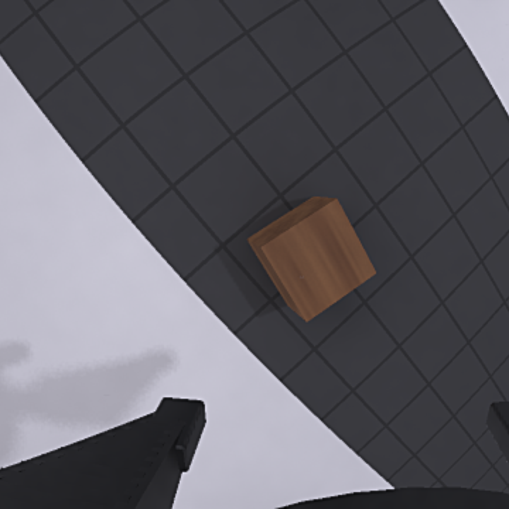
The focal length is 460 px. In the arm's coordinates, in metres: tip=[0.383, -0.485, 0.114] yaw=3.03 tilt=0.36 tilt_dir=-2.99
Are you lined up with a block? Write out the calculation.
Block: at (313, 256)
Spot straight below the gripper: (246, 298)
Gap right in the image ≈ 0.022 m
Gap up in the image ≈ 0.025 m
Image right, in the arm's axes = (cos(yaw), sin(yaw)) = (cos(3.03), sin(3.03)) = (-0.994, 0.111)
Image up, in the arm's axes = (-sin(yaw), cos(yaw)) = (-0.111, -0.994)
Move = gap right × image right + gap up × image up = 0.022 × (-0.994, 0.111) + 0.025 × (-0.111, -0.994) = (-0.025, -0.022) m
Goal = tip + move = (0.383, -0.485) + (-0.025, -0.022) = (0.358, -0.507) m
Length of the move = √((-0.025)² + (-0.022)²) = 0.033 m
Lined up (within 0.02 m)? 0.033 ≥ 0.02, so no
